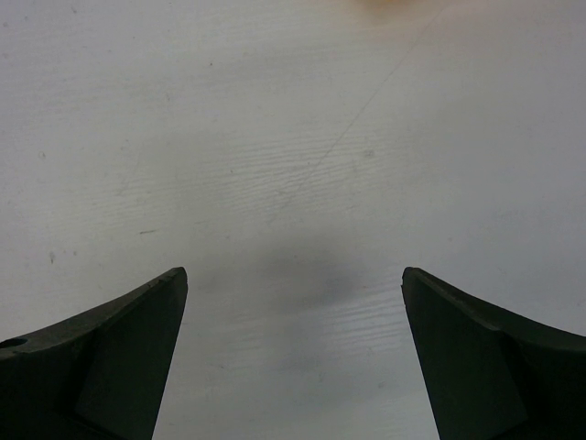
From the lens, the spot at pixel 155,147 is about 22.3 cm away.
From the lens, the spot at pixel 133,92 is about 22.1 cm away.
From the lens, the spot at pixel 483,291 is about 22.7 cm away.
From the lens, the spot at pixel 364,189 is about 22.4 cm away.
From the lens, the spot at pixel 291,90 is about 22.2 cm away.
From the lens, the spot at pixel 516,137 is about 22.4 cm away.
